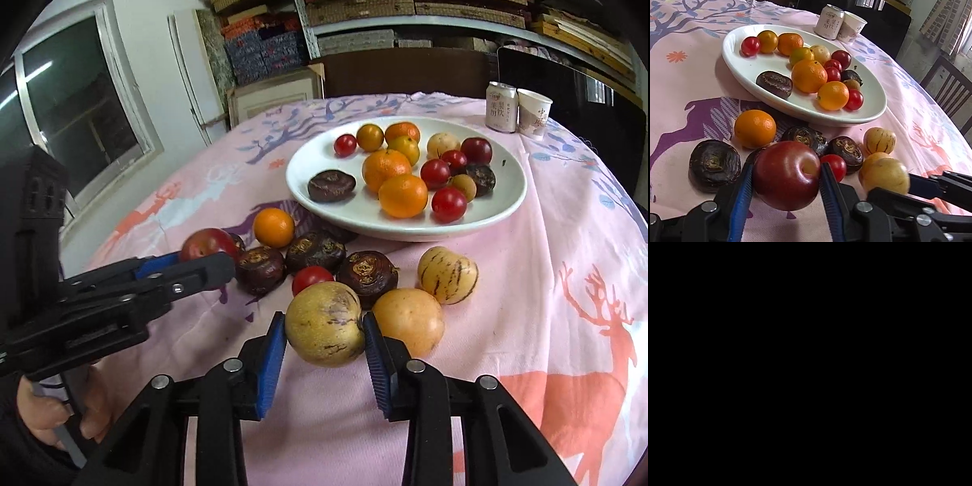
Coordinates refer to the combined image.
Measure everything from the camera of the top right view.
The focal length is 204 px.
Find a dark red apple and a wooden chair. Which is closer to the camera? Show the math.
Dark red apple: pixel (786, 185), depth ≈ 10.0 cm
Wooden chair: pixel (954, 95), depth ≈ 71.8 cm
Comparison: 10.0 < 71.8
Closer: dark red apple
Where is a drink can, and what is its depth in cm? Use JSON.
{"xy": [829, 21], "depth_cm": 49.0}
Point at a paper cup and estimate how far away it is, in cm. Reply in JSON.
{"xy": [853, 28], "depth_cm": 50.5}
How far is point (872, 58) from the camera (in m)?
0.501
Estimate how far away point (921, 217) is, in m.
0.064
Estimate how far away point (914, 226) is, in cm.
6.2
